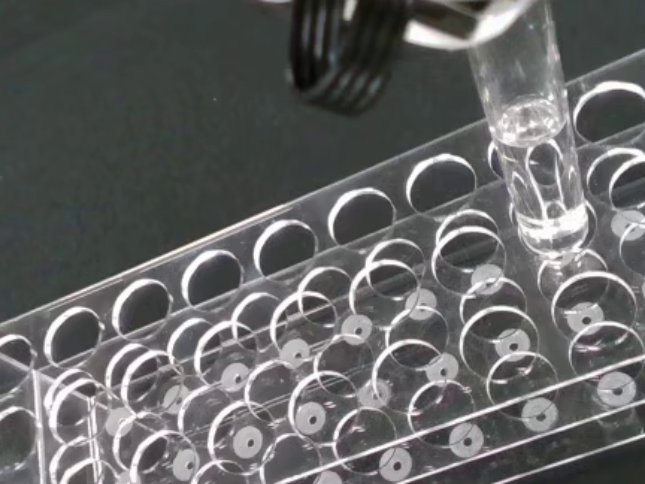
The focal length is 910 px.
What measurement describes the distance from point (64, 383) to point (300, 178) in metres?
0.118

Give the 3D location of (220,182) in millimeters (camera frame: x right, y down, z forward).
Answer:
(-41, -24, 368)

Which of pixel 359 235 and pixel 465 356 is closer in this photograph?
pixel 465 356

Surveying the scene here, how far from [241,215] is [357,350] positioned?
0.086 m

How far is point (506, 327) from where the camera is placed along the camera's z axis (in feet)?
0.923

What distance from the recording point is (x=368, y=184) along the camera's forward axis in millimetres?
256

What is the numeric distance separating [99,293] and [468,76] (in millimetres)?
161

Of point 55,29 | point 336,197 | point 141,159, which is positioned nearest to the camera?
point 336,197

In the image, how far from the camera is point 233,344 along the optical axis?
31.8cm

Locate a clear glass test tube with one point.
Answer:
(529, 141)

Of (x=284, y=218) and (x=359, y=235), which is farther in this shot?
(x=359, y=235)

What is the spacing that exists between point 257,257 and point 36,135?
19.8 cm

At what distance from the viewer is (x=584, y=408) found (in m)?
0.275

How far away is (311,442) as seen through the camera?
0.913 feet

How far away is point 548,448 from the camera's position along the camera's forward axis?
0.277 meters

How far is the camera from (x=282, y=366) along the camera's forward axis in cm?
30.9

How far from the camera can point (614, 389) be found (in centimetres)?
27.3

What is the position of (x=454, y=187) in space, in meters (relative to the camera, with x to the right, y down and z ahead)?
(0.046, -0.019, 0.322)
